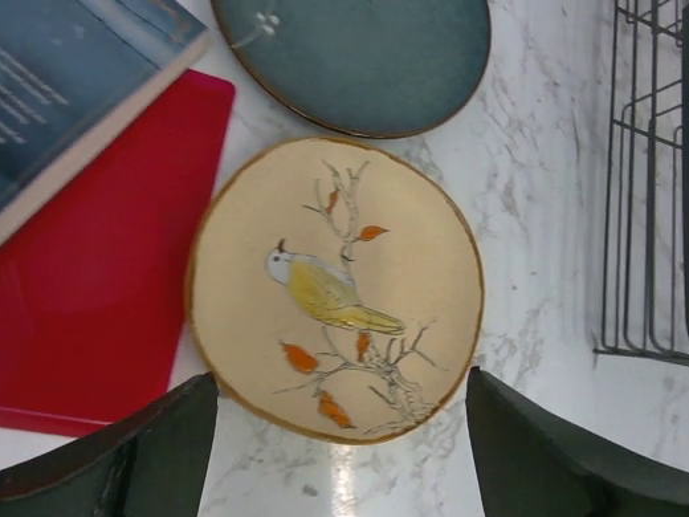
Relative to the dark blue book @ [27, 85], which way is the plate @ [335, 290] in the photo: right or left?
right
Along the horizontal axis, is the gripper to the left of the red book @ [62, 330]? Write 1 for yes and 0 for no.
0
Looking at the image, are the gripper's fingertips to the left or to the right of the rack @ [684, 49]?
left
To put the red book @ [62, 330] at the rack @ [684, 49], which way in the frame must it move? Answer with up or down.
up
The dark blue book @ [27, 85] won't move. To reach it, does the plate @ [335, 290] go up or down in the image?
up
